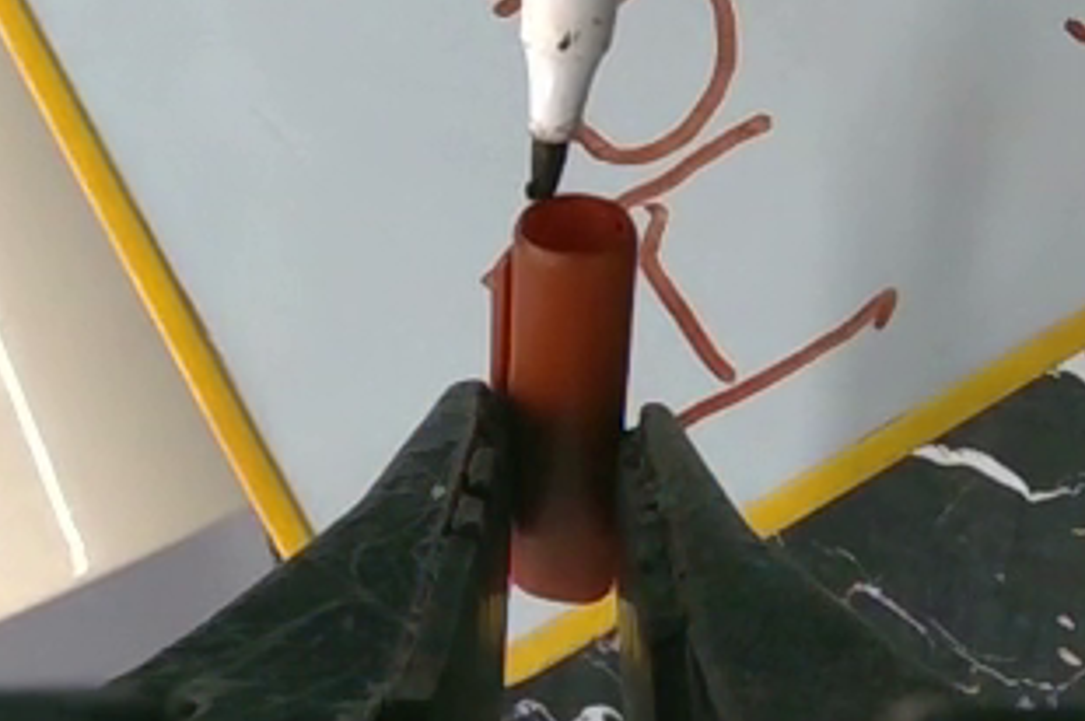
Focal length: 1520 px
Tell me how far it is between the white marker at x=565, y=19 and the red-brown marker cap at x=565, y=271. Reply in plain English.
I'd say 0.8 inches.
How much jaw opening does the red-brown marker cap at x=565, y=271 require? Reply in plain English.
roughly 0.4 inches
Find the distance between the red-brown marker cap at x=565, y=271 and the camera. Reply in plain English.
I'd estimate 5.0 inches.
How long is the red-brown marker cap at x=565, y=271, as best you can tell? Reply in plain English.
Approximately 1.5 inches.
